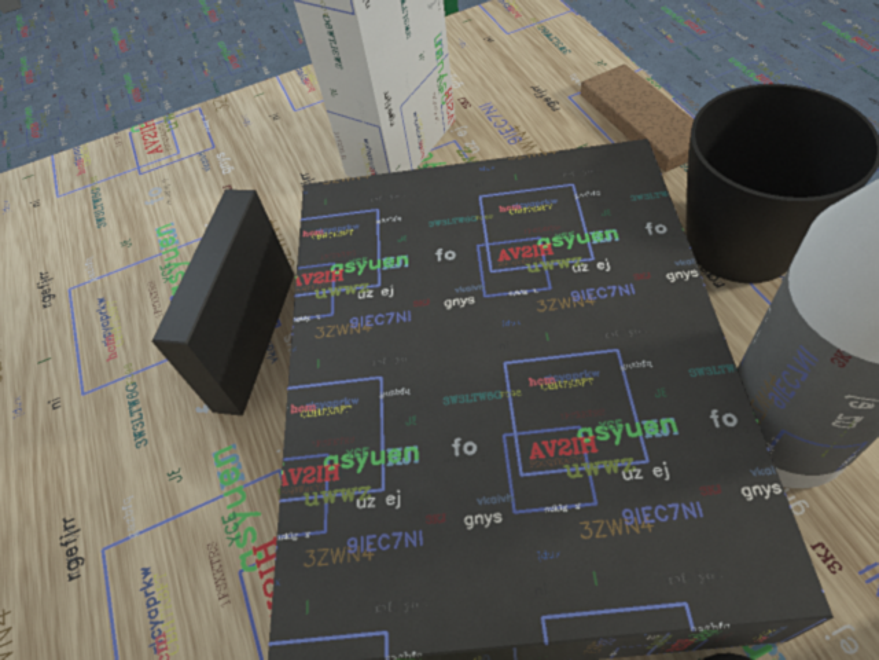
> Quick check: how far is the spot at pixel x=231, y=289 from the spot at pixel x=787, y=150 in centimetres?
29.7
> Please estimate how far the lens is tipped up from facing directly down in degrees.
35
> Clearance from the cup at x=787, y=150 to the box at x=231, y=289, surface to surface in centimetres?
21.5
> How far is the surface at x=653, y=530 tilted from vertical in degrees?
90
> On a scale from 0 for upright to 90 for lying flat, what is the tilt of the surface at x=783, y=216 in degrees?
7
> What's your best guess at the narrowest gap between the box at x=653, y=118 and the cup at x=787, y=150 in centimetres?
3.5
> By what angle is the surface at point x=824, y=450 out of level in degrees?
90
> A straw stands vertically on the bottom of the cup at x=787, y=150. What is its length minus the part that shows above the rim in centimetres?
6.7
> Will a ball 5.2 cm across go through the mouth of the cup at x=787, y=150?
Yes
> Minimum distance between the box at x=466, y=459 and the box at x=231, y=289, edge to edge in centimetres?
1.7
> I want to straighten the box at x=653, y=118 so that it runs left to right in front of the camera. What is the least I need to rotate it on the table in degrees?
63
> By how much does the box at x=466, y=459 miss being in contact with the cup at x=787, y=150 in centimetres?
1.1
